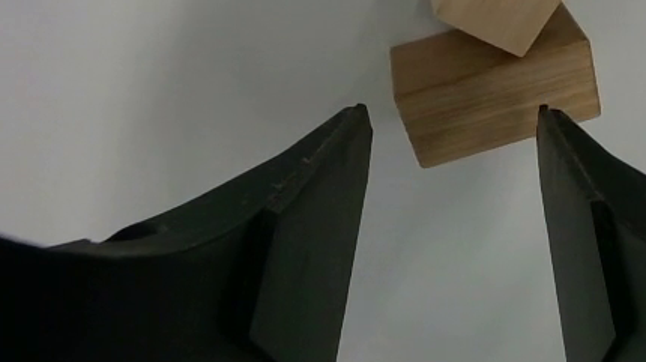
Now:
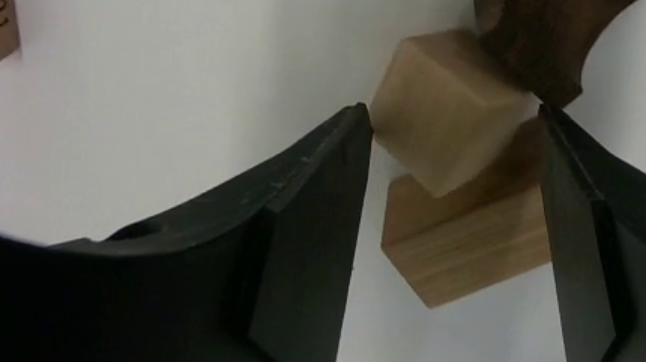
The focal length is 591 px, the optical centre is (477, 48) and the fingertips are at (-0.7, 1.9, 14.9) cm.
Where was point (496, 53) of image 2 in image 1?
out of view
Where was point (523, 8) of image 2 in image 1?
out of view
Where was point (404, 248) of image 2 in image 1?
[415, 102]
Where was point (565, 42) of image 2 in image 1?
out of view
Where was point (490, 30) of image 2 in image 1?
out of view
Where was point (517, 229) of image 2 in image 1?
[528, 93]
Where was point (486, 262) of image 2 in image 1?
[489, 125]
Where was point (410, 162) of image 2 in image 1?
[456, 18]
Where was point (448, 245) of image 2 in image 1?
[456, 103]
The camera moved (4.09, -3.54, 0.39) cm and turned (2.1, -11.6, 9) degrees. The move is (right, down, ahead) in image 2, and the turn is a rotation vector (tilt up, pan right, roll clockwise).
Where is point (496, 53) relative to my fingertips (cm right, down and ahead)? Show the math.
In image 1: out of view, so can't triangulate
Depth: about 14.9 cm
Right of the camera = (x - centre x) * depth / focal length = (496 - 477) * 14.9 / 591 = 0.5 cm
Down from the camera = (y - centre y) * depth / focal length = (53 - 48) * 14.9 / 591 = 0.1 cm
Offset = (right, down, depth) - fingertips = (0.5, 0.1, 14.9) - (-0.7, 1.9, 14.9) = (1.2, -1.8, 0.0) cm
If I closed now, would that point be between the fingertips? maybe
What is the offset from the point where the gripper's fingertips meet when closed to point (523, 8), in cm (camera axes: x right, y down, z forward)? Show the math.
In image 1: out of view, so can't triangulate
Depth: about 14.8 cm
Right of the camera = (x - centre x) * depth / focal length = (523 - 477) * 14.8 / 591 = 1.2 cm
Down from the camera = (y - centre y) * depth / focal length = (8 - 48) * 14.8 / 591 = -1.0 cm
Offset = (right, down, depth) - fingertips = (1.2, -1.0, 14.8) - (-0.7, 1.9, 14.9) = (1.9, -2.9, -0.1) cm
If I closed now, would that point be between the fingertips? no
